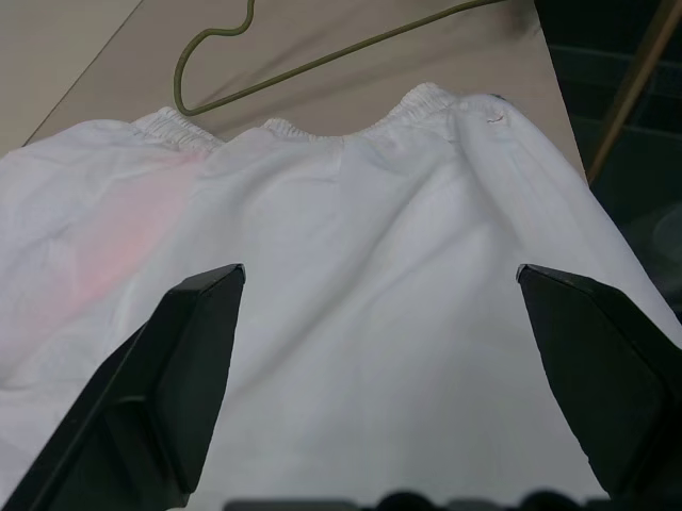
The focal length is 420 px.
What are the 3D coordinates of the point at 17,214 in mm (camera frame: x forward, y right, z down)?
(244, -189, -25)

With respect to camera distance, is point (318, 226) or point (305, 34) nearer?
point (318, 226)

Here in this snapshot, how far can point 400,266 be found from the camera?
195 millimetres

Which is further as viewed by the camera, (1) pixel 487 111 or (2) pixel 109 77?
(2) pixel 109 77

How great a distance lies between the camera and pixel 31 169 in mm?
257

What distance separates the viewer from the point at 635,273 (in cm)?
17.7

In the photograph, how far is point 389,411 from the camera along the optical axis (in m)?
0.160

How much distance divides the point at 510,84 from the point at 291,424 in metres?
0.256

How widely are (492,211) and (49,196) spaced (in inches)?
9.99

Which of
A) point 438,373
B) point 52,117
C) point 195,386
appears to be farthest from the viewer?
point 52,117

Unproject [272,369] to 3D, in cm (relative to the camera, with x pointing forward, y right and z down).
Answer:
(17.4, -2.8, 4.7)

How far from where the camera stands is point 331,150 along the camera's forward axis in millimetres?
235

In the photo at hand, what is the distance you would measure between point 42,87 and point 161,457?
0.397 metres

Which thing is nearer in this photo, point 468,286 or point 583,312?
point 583,312

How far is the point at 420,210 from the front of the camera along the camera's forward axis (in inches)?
8.68

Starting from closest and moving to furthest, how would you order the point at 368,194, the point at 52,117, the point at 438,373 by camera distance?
the point at 438,373 < the point at 368,194 < the point at 52,117

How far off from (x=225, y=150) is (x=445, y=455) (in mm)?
186

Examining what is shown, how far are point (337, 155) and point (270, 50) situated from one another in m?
0.160

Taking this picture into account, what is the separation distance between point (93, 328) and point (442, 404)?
155 mm

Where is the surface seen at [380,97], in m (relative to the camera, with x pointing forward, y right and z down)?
(0.288, 0.029, -0.110)

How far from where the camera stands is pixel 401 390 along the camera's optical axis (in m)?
0.164

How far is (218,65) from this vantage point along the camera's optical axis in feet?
1.093

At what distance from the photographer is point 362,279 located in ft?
0.633
